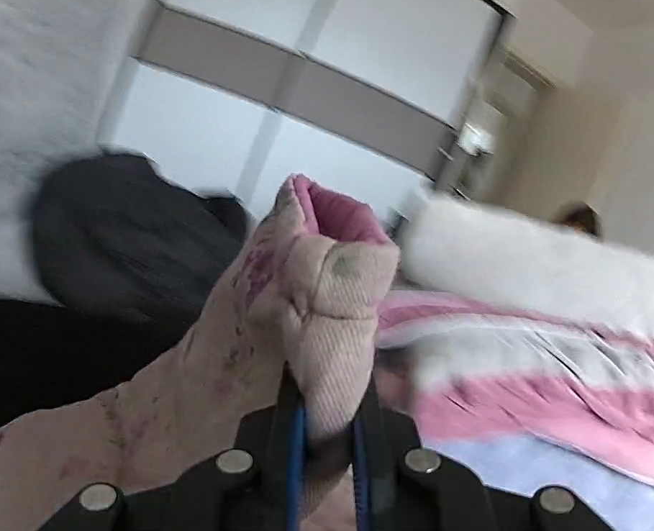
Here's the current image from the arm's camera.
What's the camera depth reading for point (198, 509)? Estimated at 0.062 metres.
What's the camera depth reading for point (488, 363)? Estimated at 0.541 metres.
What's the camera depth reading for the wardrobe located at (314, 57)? Estimated at 1.870 metres.
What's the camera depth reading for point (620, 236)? Estimated at 2.034 metres.
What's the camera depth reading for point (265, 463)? Estimated at 0.076 metres.
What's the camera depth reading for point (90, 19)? Estimated at 0.964 metres.
